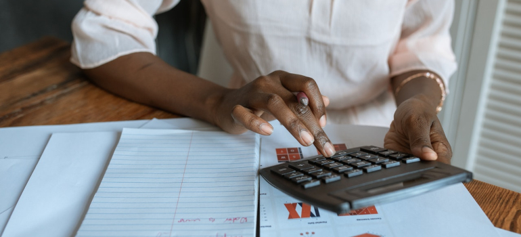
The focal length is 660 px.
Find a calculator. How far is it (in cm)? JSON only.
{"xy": [361, 178], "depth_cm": 55.1}
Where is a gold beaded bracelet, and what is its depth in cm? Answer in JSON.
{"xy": [429, 76], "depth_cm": 83.0}
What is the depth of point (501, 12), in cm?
109.2
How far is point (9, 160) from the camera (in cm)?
64.5
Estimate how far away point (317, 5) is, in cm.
80.5
